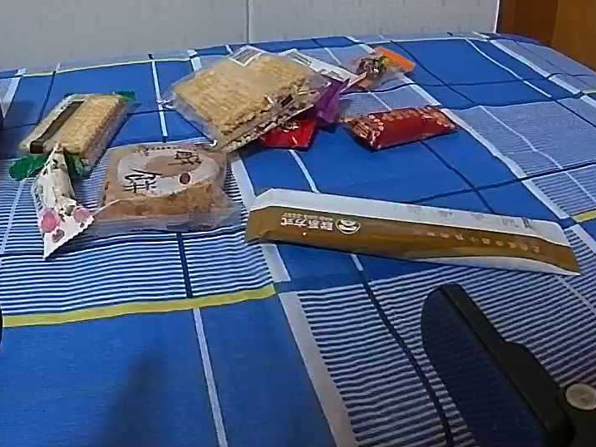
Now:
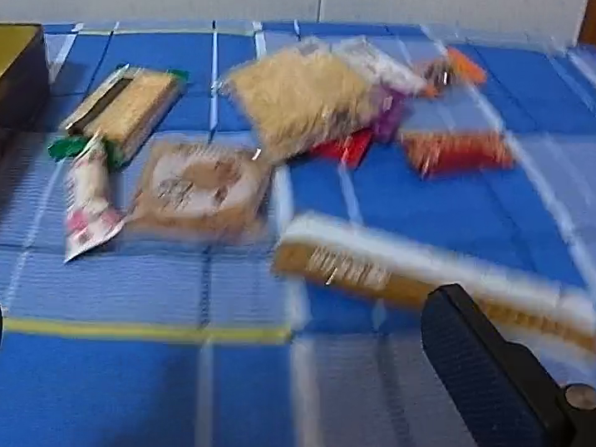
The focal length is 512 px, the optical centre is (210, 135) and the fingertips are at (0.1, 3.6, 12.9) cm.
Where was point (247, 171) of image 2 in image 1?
[206, 158]
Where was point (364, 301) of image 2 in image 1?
[341, 252]
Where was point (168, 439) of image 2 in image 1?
[175, 402]
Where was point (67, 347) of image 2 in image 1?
[57, 333]
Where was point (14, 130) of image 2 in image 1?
out of view
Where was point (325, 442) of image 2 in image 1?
[334, 379]
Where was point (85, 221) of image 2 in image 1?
[57, 220]
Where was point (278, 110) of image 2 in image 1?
[226, 107]
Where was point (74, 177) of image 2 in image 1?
[39, 185]
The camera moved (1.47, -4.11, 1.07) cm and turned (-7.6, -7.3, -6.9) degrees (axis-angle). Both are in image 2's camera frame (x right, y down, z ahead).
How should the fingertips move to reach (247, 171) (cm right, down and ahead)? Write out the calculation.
Match in image 1: (206, 158)
Lens distortion: small
Without the rotation = (206, 158) rotated by (7.6, 7.3, 6.9) degrees = (273, 93)
Shift in y = 93 - 171 = -78 px
Pixels from centre = 93 - 135 = -42 px
Depth = (focal length * move down - pixels from centre * move ahead) / shift = (512 * (-4.11) - (-42) * 1.07) / (-78) = (-2104.32 - (-44.94)) / (-78) = -2059.38 / (-78) = 26.4 cm
Right of the camera = (x - centre x) * depth / focal length = (247 - 210) * 26.4 / 512 = 1.9 cm
Down from the camera = (y - centre y) * depth / focal length = (171 - 135) * 26.4 / 512 = 1.9 cm
From the fingertips = (right, down, depth) - fingertips = (1.9, 1.9, 26.4) - (0.1, 3.6, 12.9) = (1.8, -1.7, 13.5) cm
Between the fingers? no
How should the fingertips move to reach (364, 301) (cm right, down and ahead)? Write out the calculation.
Match in image 1: (341, 252)
Lens distortion: noticeable, but triangulation still works here
Without the rotation = (341, 252) rotated by (7.6, 7.3, 6.9) degrees = (398, 204)
Shift in y = 204 - 301 = -97 px
Pixels from centre = 204 - 135 = 69 px
Depth = (focal length * move down - pixels from centre * move ahead) / shift = (512 * (-4.11) - 69 * 1.07) / (-97) = (-2104.32 - 73.83) / (-97) = -2178.15 / (-97) = 22.5 cm
Right of the camera ≈ 7.2 cm
Down from the camera ≈ 7.8 cm
From the fingertips = (right, down, depth) - fingertips = (7.2, 7.8, 22.5) - (0.1, 3.6, 12.9) = (7.1, 4.2, 9.6) cm
Between the fingers? no
